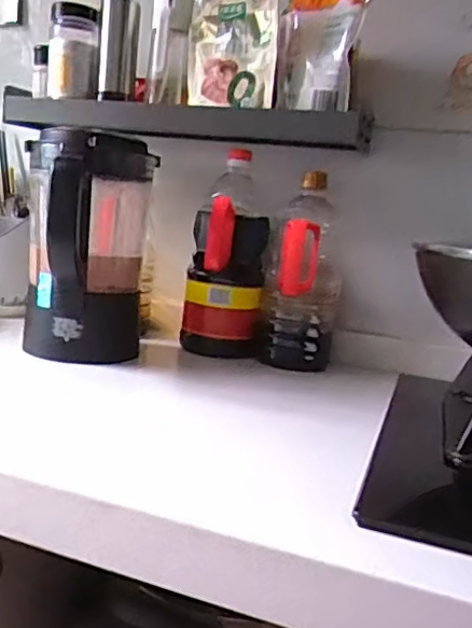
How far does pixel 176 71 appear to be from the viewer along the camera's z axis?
0.87 m

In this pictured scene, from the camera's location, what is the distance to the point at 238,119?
866mm

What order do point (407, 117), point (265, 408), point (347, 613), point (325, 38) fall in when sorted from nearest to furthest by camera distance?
point (347, 613) → point (265, 408) → point (325, 38) → point (407, 117)

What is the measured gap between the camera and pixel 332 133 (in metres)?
0.79

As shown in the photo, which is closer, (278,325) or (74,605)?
(74,605)

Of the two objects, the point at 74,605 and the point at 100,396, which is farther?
the point at 100,396

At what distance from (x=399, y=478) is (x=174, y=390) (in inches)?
10.86

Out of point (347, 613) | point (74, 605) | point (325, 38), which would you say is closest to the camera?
point (347, 613)

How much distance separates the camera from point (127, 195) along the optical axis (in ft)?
2.45

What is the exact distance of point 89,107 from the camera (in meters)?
0.88

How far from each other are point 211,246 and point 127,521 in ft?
1.57

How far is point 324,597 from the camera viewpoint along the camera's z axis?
1.223 ft

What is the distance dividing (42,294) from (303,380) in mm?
321

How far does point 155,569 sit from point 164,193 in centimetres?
66.4

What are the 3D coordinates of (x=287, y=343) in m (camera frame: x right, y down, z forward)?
(0.066, 0.038, 0.827)

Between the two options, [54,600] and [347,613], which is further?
[54,600]

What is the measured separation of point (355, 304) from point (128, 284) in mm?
420

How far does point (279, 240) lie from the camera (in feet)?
2.75

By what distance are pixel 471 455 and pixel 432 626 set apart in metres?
0.20

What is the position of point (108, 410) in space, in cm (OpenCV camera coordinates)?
(-14.7, 11.2, 72.7)

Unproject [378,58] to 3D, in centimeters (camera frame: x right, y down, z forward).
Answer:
(23.1, -41.4, 105.2)

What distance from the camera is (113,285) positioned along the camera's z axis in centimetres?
75.0

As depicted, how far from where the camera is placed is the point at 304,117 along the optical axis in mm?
815
